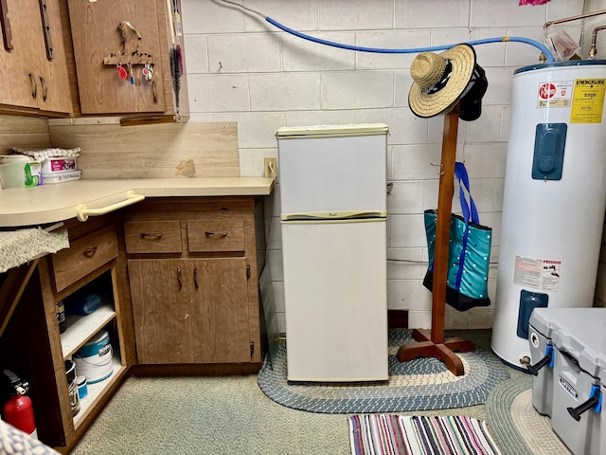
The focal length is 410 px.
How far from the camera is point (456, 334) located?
7.91 feet

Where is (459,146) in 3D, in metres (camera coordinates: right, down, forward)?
(0.86, -0.44, 2.26)

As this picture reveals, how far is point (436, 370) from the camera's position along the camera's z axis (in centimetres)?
203

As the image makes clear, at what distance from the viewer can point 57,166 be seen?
7.07ft

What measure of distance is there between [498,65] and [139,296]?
2.16 m

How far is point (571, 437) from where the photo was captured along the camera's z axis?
1450 mm

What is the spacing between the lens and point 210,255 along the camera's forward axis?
75.2 inches

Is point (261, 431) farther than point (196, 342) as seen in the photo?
No

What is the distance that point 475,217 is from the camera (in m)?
2.05

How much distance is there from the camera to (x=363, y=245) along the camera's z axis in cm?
180

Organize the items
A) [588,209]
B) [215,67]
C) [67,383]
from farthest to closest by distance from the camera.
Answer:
[215,67]
[588,209]
[67,383]

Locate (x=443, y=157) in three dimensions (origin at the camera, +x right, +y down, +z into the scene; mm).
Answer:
(660, -327, 1932)

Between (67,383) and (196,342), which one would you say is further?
(196,342)

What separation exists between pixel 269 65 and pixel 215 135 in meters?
0.47

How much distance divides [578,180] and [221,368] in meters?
1.84

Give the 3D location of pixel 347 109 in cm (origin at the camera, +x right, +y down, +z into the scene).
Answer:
(24, -64, 223)

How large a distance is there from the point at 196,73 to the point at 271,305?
1.34m

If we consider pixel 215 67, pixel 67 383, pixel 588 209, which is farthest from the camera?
pixel 215 67

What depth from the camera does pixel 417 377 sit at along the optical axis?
1.97 metres

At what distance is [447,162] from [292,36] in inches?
41.1

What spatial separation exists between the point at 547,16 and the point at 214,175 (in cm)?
193

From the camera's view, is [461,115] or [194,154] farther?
[194,154]

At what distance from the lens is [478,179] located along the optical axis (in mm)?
2285
